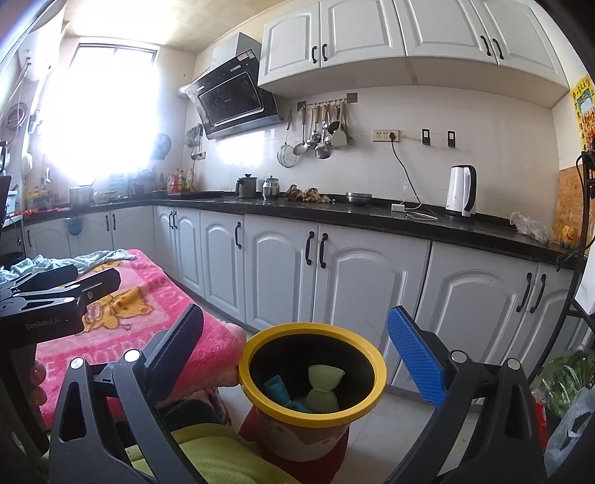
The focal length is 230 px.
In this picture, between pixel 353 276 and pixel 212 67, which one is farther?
pixel 212 67

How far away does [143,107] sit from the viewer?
5.716 feet

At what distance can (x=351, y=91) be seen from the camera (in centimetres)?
113.9

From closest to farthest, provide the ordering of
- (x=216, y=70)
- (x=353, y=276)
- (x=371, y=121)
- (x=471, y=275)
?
(x=471, y=275), (x=353, y=276), (x=371, y=121), (x=216, y=70)

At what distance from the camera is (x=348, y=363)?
17.79 inches

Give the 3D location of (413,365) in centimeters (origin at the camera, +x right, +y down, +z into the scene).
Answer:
(5.4, 5.5, 8.3)

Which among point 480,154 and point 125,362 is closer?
point 125,362

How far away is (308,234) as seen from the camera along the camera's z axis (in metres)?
0.838

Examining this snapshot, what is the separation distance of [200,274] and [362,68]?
60.16 inches

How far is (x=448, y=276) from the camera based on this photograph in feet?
1.857

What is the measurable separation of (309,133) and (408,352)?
1487mm

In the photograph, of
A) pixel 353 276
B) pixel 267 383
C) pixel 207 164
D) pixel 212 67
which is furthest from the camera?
pixel 207 164

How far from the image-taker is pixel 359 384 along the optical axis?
0.402 m

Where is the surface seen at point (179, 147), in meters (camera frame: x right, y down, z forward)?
(-1.353, -1.125, 2.222)

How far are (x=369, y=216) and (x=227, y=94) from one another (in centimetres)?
151.4

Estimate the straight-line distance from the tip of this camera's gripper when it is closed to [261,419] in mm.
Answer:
370

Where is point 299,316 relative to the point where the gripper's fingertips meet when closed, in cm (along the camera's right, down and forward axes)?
(1.3, 26.6, 80.8)

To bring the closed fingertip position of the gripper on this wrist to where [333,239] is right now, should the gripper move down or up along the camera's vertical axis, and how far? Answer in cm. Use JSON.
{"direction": "up", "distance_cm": 5.4}

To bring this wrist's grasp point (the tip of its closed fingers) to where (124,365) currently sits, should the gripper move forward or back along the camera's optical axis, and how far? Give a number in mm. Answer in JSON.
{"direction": "back", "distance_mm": 70}

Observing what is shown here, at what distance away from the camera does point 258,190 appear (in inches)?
65.86

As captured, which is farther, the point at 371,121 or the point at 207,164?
the point at 207,164

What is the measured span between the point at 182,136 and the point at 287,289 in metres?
2.340

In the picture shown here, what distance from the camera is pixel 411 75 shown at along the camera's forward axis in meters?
0.817

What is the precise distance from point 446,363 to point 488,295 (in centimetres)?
67.9

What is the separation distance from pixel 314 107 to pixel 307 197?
0.645 m

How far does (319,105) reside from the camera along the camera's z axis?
4.194ft

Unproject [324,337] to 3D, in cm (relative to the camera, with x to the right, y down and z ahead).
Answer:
(6.4, 20.9, 48.4)
